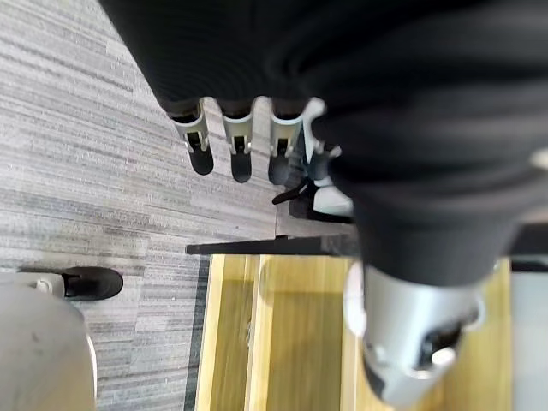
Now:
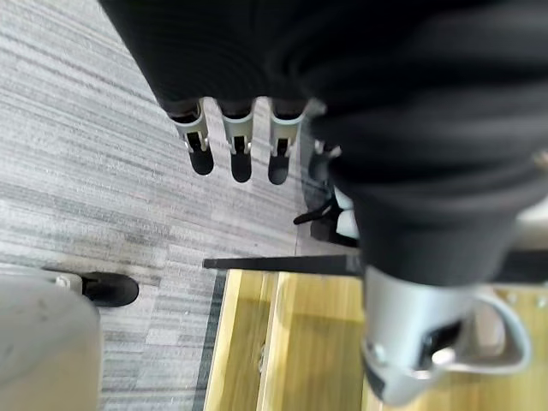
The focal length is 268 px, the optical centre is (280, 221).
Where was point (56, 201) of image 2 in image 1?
[25, 198]
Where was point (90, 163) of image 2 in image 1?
[57, 155]
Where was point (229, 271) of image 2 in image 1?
[213, 256]
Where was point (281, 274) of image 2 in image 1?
[262, 256]
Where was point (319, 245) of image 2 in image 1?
[298, 223]
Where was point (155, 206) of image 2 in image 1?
[131, 196]
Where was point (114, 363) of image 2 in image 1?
[105, 353]
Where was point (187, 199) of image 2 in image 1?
[164, 186]
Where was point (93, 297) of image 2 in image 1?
[77, 293]
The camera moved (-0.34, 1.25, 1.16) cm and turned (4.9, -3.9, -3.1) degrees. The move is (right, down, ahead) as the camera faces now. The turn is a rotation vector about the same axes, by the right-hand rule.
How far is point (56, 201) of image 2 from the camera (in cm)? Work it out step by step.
Same point in image 1: (25, 198)
Lens distortion: small
With the camera's turn undone = (25, 198) rotated by (-4.9, 3.9, 3.1) degrees = (60, 209)
Parallax in y = 209 - 201 = 8 px, too small to triangulate
Estimated depth ≈ 50.5 cm
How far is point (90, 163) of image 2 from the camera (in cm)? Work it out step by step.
Same point in image 1: (57, 155)
Lens distortion: small
With the camera's turn undone = (57, 155) rotated by (-4.9, 3.9, 3.1) degrees = (93, 171)
Parallax in y = 171 - 163 = 8 px, too small to triangulate
Estimated depth ≈ 54.1 cm
